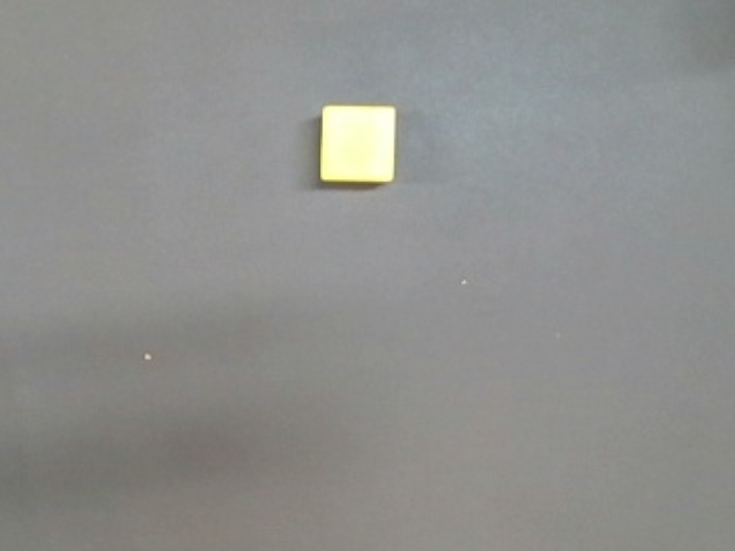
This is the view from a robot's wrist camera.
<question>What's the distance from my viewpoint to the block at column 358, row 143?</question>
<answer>21.1in.</answer>
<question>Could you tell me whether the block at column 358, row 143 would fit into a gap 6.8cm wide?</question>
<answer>Yes.</answer>
